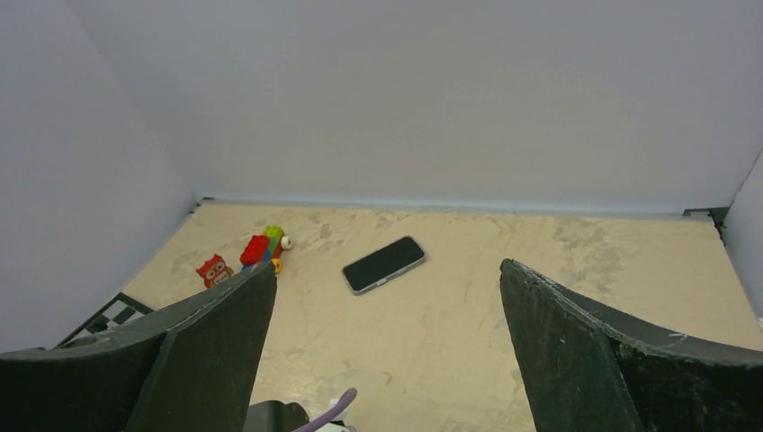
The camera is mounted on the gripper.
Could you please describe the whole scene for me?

A light wooden surface with pale walls around it holds a flat black rectangular object, some colourful toy-like pieces and a small red owl-shaped item. Two dark gripper fingers reach in from the lower left and lower right. At the bottom edge, a purple strip and some dark and white items are partly in view, and a black and white patterned item sits at the left.

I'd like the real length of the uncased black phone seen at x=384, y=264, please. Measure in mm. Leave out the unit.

149

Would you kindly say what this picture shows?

It shows a robot gripper's view of a light wooden surface with a flat black rectangular object and a few colourful toy-like items on it, enclosed by pale walls.

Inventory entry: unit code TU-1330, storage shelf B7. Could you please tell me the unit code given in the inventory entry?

TU-1330

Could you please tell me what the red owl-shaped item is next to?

The colourful toy-like pieces

